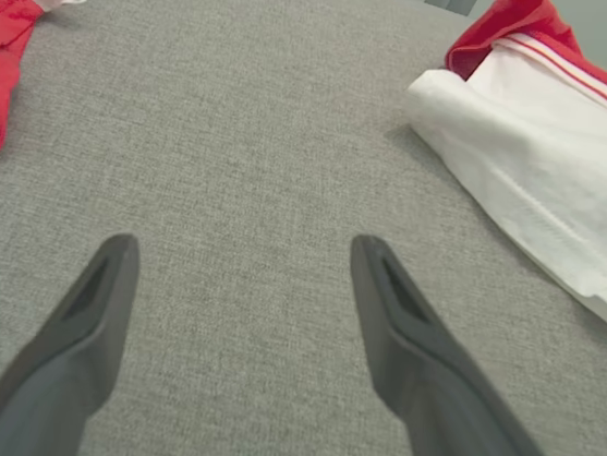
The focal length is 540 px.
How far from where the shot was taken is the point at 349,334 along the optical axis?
0.182 metres

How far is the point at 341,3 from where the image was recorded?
1.196ft

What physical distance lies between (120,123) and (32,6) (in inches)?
3.23

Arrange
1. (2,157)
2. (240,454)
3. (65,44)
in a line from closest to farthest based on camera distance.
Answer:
(240,454)
(2,157)
(65,44)

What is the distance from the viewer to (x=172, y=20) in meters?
0.273

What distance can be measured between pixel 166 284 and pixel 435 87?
0.146 metres

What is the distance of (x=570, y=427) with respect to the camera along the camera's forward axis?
0.622 feet

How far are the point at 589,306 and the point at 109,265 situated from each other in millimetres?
195

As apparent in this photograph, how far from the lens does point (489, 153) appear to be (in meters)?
0.235

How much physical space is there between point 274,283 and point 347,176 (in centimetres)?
6.8

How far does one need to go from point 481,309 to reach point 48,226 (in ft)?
0.518

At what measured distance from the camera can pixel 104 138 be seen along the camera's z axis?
0.200 m

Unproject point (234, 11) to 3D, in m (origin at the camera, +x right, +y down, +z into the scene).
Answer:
(-0.039, -0.124, 0.301)

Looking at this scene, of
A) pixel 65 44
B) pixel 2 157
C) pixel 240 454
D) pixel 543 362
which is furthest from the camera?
pixel 65 44

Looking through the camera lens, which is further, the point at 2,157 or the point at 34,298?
the point at 2,157

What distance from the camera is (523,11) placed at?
27.7 centimetres

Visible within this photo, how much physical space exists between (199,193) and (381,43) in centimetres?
18.7

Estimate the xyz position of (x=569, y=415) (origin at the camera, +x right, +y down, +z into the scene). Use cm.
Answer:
(8.9, 6.3, 19.2)

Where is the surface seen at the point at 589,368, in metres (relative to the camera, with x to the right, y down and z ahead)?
(0.102, 0.051, 0.207)

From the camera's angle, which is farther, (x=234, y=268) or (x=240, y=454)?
(x=234, y=268)

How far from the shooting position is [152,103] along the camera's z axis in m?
0.222

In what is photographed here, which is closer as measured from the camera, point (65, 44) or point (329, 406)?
point (329, 406)

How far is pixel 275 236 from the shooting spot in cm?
19.7
